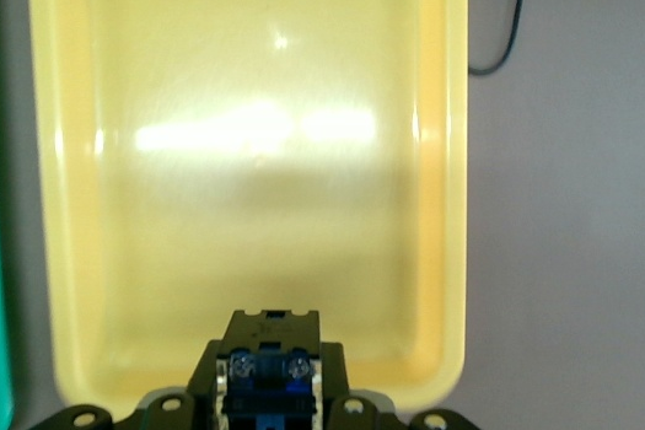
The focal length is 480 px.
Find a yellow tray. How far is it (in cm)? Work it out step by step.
Pixel: (252, 62)
Endpoints: (41, 158), (465, 158)
Span in pixels = 465 − 41 = 424 px
Real span ≈ 26.3 cm
Distance from the camera = focal length × real span ÷ span in pixels = 480 × 26.3 ÷ 424 = 29.8 cm
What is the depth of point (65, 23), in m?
0.290
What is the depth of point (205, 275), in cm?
32.5
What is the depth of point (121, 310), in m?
0.324
